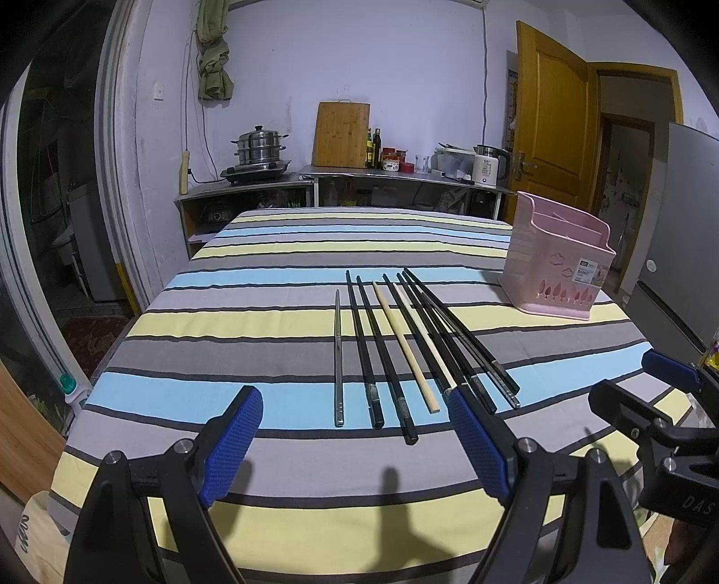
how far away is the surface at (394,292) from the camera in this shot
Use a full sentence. Seen from the camera, the surface at (394,292) lies at a depth of 335 millimetres.
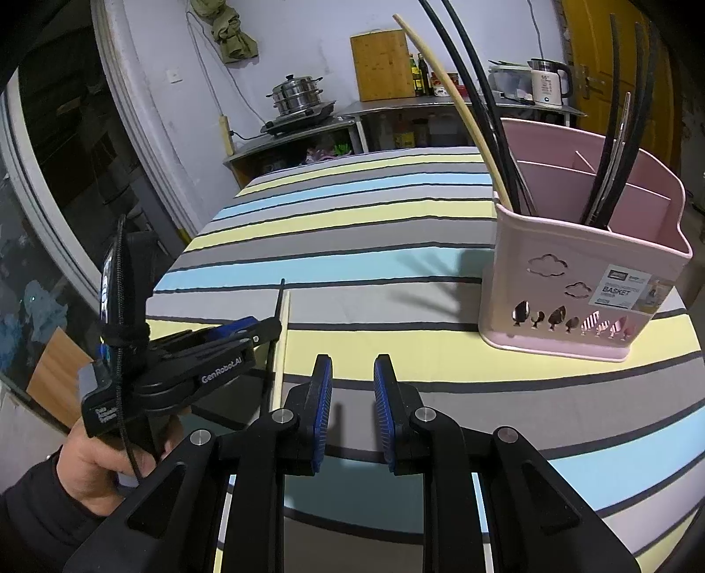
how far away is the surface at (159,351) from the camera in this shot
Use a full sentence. Seen from the camera, the surface at (159,351) lies at a depth of 127 millimetres.
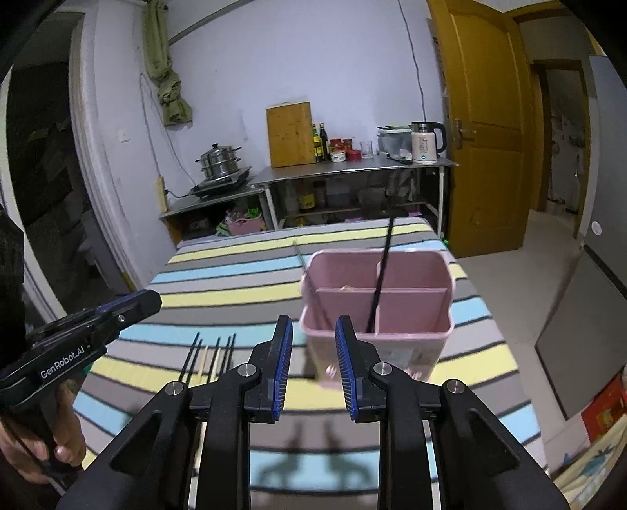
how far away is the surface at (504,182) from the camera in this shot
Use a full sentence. Seen from the camera, the surface at (504,182) lies at a depth of 1240 millimetres.
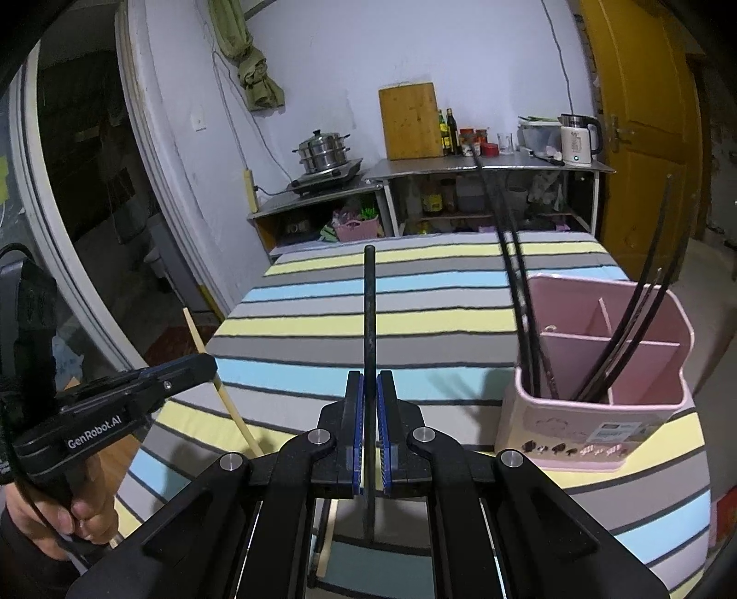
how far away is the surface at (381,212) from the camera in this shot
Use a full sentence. Seen from the camera, the surface at (381,212) lies at a depth of 1257 millimetres.
